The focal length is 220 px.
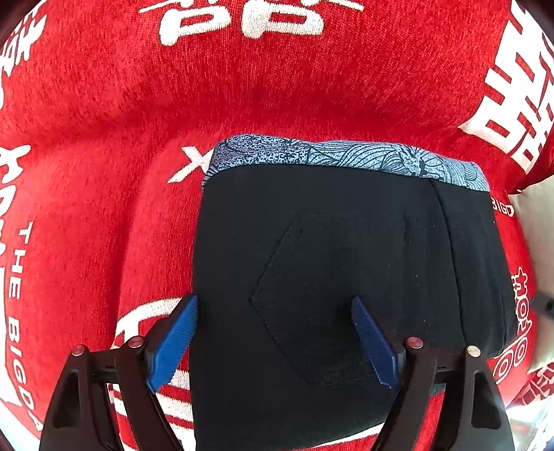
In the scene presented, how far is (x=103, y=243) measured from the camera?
0.18 metres

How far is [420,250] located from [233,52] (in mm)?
222

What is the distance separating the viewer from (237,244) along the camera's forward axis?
0.418ft

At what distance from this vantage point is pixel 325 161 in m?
0.16

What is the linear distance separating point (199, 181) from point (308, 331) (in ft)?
0.55

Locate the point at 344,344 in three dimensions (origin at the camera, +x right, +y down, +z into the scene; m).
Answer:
(0.037, 0.064, 0.107)

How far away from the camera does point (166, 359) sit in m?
0.07

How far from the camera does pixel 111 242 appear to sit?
190 mm

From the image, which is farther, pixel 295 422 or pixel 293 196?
pixel 293 196

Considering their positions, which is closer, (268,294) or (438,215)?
(268,294)

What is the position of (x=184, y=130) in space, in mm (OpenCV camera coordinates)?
(-109, -113, 233)

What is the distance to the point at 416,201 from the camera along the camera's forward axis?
6.47 inches

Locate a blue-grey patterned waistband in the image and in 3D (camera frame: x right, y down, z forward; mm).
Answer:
[353, 156], at (61, -55, 166)

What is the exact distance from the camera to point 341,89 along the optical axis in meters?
0.19

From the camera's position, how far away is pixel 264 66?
0.17m

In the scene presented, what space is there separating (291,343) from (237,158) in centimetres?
12.2

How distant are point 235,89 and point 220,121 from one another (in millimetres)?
49
